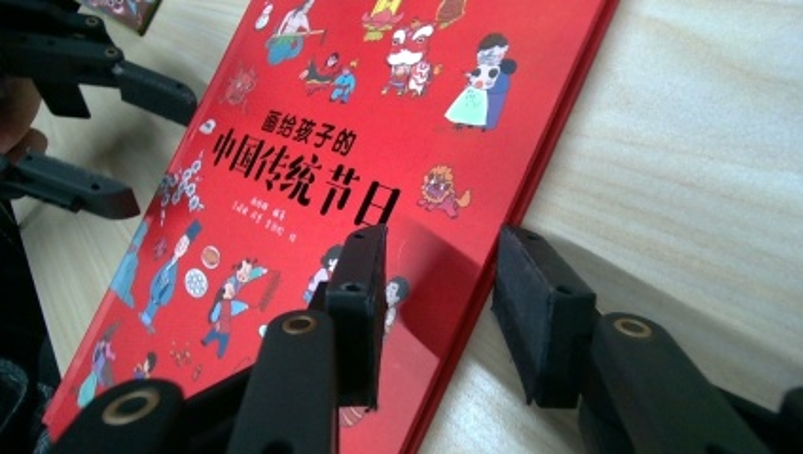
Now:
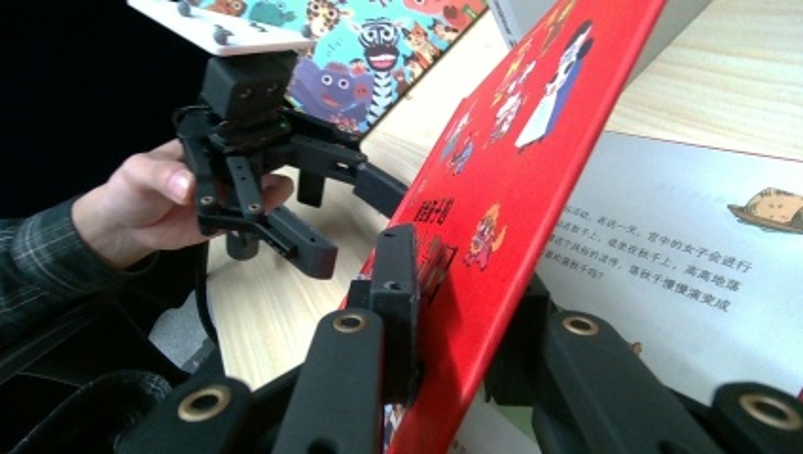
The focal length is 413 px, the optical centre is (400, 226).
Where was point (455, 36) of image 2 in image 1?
out of view
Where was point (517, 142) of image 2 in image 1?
moved
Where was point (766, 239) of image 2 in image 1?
out of view
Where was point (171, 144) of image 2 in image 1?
out of view
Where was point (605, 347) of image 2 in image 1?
on the gripper
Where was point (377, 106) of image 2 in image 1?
out of view
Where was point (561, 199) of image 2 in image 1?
moved
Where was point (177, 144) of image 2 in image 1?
out of view
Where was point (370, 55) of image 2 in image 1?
out of view
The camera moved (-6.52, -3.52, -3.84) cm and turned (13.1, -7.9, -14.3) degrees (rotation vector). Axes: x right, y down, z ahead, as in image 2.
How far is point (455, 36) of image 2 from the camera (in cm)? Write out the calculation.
Match in image 1: out of view, so can't triangulate
Estimated depth ≈ 41.1 cm
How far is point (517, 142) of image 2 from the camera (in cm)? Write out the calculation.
Match in image 1: it moved, so can't triangulate
Estimated depth ≈ 9.5 cm
